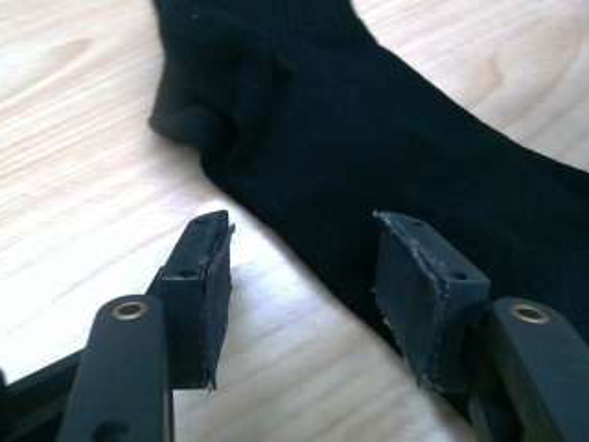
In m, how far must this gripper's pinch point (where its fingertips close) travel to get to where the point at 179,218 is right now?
0.04

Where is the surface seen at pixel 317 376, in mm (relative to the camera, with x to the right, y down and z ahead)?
(6, 39, 101)

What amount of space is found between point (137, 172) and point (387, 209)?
7.9cm

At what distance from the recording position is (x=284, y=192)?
0.11 m

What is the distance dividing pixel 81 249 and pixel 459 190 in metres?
0.11

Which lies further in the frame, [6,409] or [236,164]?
[236,164]

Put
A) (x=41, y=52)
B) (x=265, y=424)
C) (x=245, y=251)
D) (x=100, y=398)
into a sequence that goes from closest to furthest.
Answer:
(x=100, y=398), (x=265, y=424), (x=245, y=251), (x=41, y=52)

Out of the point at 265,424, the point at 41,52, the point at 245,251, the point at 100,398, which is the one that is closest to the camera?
the point at 100,398

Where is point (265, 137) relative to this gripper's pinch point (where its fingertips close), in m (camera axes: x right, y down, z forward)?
(-0.010, -0.033, 0.006)

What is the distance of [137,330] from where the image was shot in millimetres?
60

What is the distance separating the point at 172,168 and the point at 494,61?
0.13m

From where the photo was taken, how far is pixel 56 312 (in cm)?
10.3

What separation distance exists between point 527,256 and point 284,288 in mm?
62

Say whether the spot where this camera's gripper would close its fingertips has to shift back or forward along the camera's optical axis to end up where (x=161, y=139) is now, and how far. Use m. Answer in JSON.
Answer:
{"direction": "forward", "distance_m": 0.019}

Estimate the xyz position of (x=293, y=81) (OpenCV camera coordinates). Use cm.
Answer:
(-0.1, -4.7, 13.6)

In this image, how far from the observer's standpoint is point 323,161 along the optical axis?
11.3 centimetres

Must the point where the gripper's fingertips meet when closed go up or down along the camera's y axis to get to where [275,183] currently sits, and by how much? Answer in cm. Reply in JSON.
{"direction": "up", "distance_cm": 1.8}

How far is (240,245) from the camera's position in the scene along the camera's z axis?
0.12m

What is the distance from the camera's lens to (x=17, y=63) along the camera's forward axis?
0.15m

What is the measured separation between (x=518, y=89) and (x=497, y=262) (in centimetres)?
8.8

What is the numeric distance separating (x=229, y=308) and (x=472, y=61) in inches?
5.32

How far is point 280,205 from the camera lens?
0.10 metres

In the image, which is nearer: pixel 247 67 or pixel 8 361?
pixel 8 361

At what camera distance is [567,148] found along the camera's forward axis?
144mm

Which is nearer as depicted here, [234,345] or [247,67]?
[234,345]

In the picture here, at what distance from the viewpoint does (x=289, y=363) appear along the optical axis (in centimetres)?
10.2

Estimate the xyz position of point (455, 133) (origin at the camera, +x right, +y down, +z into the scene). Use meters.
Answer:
(0.050, -0.027, 0.129)
